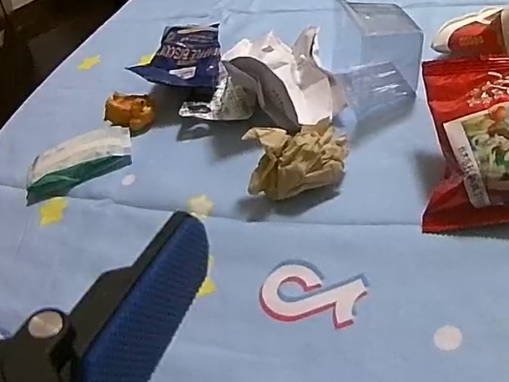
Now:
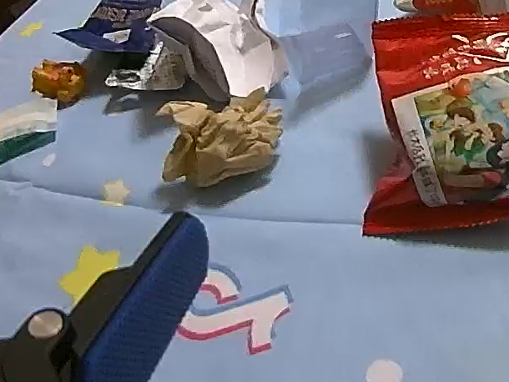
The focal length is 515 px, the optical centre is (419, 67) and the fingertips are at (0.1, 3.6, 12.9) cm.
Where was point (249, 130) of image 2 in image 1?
[324, 151]
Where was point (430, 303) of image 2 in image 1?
[482, 282]
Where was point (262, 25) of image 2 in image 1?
[319, 64]
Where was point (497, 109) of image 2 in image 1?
out of view
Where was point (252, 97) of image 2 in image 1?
[320, 124]
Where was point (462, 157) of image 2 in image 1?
[502, 166]
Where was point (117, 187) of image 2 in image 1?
[201, 201]
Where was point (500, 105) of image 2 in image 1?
out of view
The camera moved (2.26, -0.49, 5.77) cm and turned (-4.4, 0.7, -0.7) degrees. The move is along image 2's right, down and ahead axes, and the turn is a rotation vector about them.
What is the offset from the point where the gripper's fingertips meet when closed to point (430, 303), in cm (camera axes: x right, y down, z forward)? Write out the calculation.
In image 1: (482, 282)
Lens distortion: large, but it mostly cancels out here
With the camera's turn undone = (482, 282) rotated by (4.4, -0.7, 0.7) degrees = (472, 237)
Parallax in y = 237 − 303 = -66 px
Pixels from centre = 237 − 67 = 170 px
Depth = (focal length × move down − pixels from centre × move ahead) ÷ parallax = (515 × (-0.49) − 170 × 5.77) ÷ (-66) = (-252.35 − 980.9) ÷ (-66) = -1233.25 ÷ (-66) = 18.7 cm
Right of the camera ≈ 0.5 cm
Down from the camera ≈ 9.2 cm
Offset = (right, down, depth) − fingertips = (0.5, 9.2, 18.7) − (0.1, 3.6, 12.9) = (0.4, 5.6, 5.8) cm
Between the fingers? no
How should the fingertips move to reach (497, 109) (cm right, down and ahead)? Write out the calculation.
In image 1: out of view, so can't triangulate
Depth ≈ 21.7 cm
Right of the camera = (x − centre x) × depth ÷ focal length = (497 − 419) × 21.7 ÷ 515 = 3.3 cm
Down from the camera = (y − centre y) × depth ÷ focal length = (109 − 67) × 21.7 ÷ 515 = 1.8 cm
Offset = (right, down, depth) − fingertips = (3.3, 1.8, 21.7) − (0.1, 3.6, 12.9) = (3.2, -1.8, 8.8) cm
Between the fingers? no
